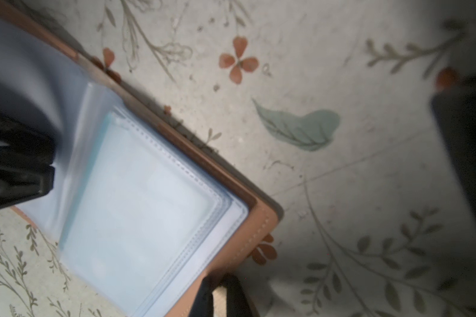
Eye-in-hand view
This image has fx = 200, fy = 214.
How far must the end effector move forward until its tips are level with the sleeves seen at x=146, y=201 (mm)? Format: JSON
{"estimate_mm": 11}
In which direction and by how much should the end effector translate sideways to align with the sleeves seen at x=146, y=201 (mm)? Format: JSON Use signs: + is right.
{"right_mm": -34}
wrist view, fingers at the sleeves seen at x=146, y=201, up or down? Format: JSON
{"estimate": "up"}
